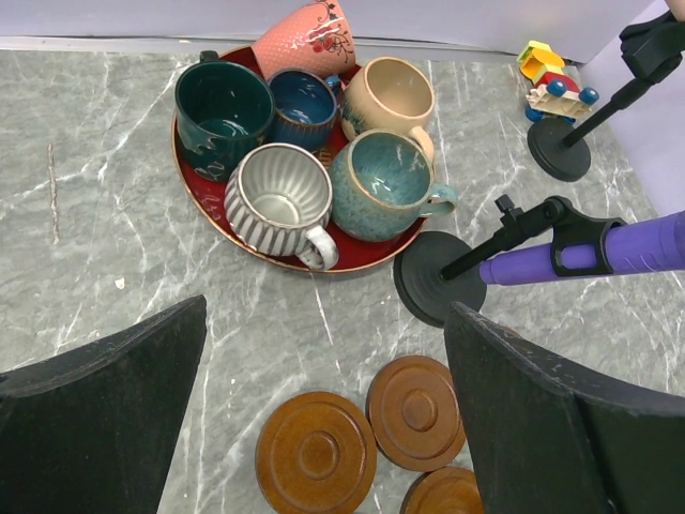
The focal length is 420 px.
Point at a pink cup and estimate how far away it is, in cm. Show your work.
Location: (313, 40)
Endpoints: (258, 63), (348, 28)
Apparent span = sqrt((348 - 258)^2 + (63 - 28)^2) = 97 px
Physical span ≈ 10.5 cm
Depth = focal length * physical span / apparent span = 420 * 10.5 / 97 = 45.5 cm
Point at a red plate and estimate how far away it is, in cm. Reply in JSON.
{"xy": [358, 254], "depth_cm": 45.5}
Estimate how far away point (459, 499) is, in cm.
39.5
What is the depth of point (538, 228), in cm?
33.5
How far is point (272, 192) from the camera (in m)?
0.433
